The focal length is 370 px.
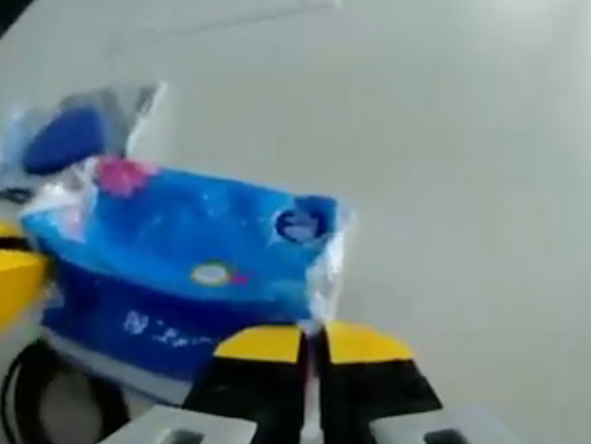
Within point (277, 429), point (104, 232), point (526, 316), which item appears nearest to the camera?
point (277, 429)

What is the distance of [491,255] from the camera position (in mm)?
201

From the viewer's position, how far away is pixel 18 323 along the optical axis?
0.744 feet

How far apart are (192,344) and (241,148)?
18.1cm

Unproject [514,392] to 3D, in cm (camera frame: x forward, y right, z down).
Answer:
(16.1, 11.5, 9.8)

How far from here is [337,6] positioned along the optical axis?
1.166 feet

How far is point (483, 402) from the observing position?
163mm

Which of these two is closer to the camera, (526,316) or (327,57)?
(526,316)

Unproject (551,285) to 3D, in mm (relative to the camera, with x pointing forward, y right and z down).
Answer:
(183, 151, 45)

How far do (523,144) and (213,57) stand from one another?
0.299 m

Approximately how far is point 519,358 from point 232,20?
1.380ft

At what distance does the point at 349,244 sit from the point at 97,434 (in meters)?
0.204

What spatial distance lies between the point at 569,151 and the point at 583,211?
52 millimetres

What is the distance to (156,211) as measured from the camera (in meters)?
0.160

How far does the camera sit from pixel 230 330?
0.119 m

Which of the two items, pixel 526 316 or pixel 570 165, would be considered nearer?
pixel 526 316

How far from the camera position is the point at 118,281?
12.8cm

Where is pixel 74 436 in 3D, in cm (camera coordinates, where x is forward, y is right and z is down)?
(18.2, -14.2, 14.8)

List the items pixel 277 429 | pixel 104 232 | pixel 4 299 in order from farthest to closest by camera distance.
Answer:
pixel 104 232 > pixel 4 299 > pixel 277 429

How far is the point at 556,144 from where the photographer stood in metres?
0.226

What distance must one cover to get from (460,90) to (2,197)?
452mm

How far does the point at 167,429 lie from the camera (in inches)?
2.39

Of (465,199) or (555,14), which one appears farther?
(555,14)
